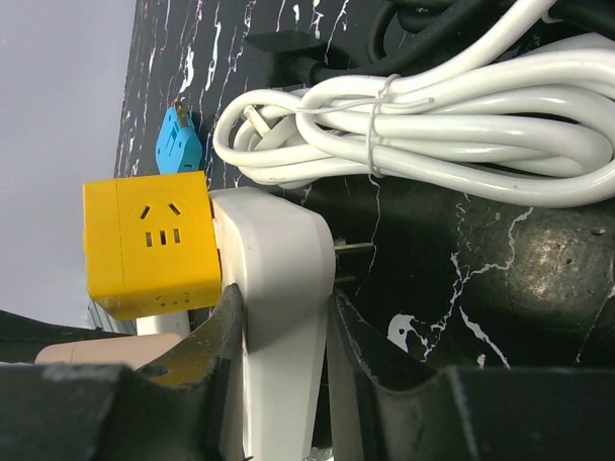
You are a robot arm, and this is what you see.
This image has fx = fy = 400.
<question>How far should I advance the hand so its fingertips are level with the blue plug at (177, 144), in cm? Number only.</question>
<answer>19.5</answer>
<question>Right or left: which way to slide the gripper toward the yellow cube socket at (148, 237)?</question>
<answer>left</answer>
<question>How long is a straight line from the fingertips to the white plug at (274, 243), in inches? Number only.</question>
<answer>1.2</answer>
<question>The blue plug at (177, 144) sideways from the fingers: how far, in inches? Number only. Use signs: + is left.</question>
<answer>3.7</answer>
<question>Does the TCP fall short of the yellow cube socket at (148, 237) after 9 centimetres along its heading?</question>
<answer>no</answer>
